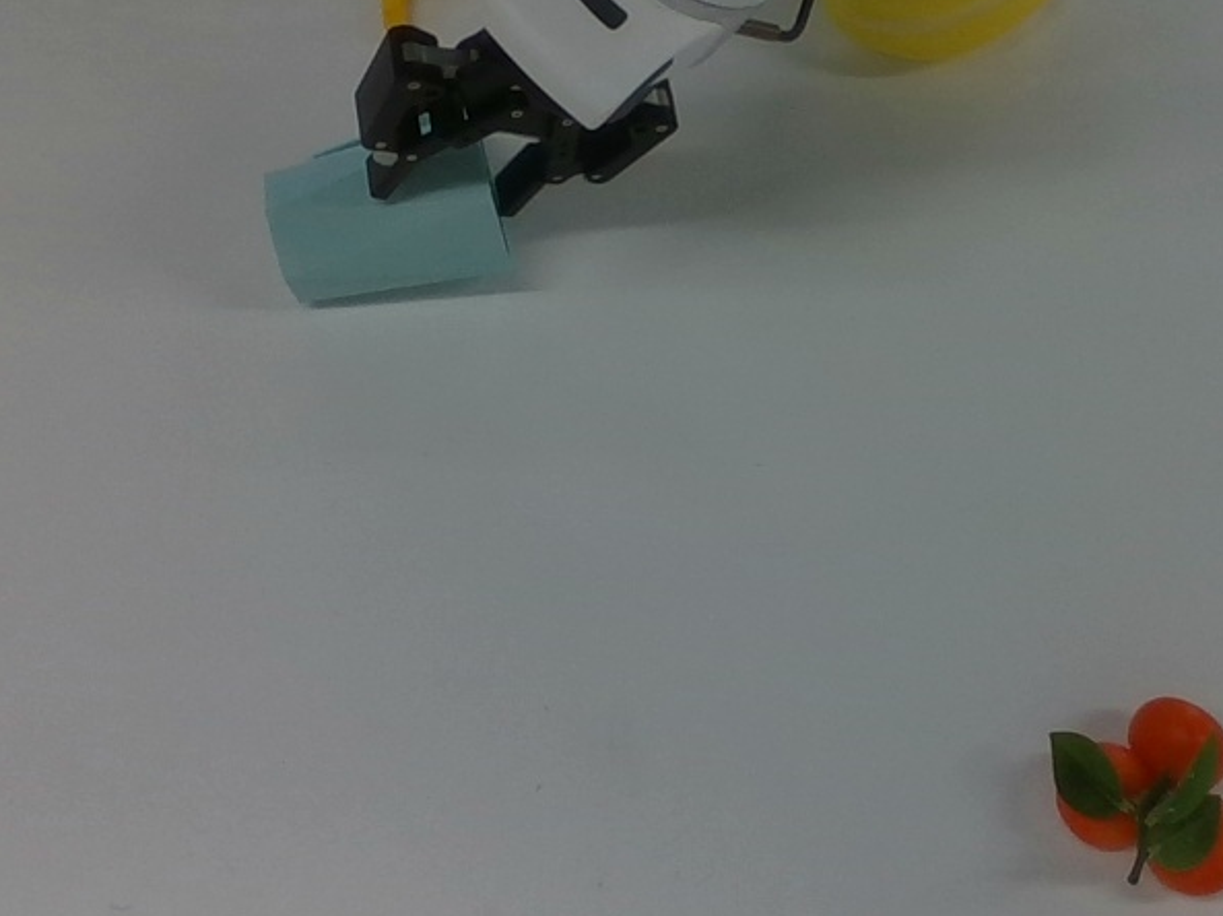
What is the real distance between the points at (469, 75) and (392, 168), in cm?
8.0
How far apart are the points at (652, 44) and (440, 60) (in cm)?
12.3
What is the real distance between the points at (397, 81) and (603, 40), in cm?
12.4
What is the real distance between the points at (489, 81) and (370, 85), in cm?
5.8
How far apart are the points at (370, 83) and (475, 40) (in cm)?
5.5
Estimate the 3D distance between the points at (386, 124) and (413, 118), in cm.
2.9
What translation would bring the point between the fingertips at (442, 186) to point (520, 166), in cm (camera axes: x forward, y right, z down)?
0.6, 3.7, -1.0
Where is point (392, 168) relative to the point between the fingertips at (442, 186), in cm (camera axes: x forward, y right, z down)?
-4.3, -1.6, -0.5
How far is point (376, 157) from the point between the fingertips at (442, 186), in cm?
5.1
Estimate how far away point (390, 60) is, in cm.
77.5
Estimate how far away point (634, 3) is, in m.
0.689
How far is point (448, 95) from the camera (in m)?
0.815
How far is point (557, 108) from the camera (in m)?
0.761
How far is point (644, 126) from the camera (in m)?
0.836
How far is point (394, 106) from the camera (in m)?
0.781
